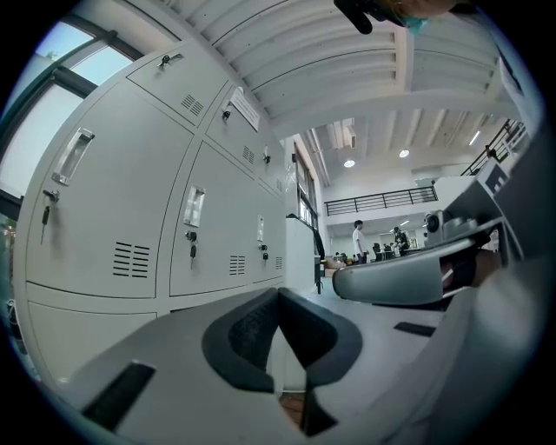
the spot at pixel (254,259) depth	47.7 cm.
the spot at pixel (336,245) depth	620.8 cm.
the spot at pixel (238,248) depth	41.3 cm.
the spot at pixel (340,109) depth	111.8 cm.
